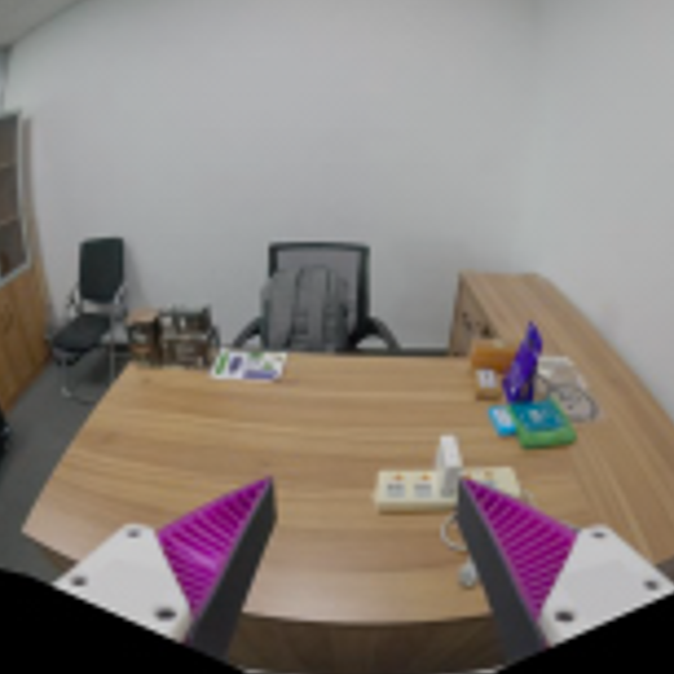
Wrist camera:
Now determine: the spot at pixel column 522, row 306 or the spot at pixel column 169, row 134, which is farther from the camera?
The spot at pixel column 169, row 134
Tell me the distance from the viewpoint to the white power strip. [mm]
632 mm
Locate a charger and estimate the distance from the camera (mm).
column 447, row 464, 592 mm
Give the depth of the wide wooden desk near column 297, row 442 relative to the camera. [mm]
782 mm
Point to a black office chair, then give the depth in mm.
column 359, row 284, 1550 mm
